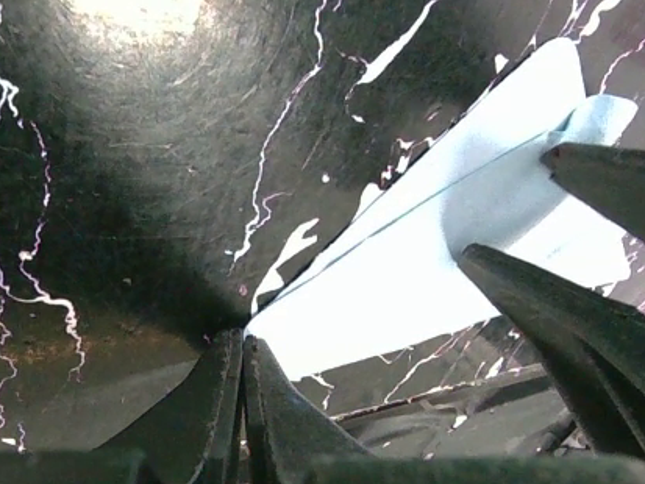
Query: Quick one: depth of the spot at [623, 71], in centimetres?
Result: Estimated at 17.0 centimetres.
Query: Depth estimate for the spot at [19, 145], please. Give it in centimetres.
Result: Maybe 9.0 centimetres.
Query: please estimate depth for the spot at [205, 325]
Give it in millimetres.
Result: Roughly 141 millimetres from the viewpoint.
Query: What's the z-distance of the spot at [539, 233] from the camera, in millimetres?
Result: Maybe 197 millimetres.
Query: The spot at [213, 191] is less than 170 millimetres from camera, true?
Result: Yes
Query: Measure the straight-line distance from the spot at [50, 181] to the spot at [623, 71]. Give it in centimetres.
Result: roughly 14.7 centimetres
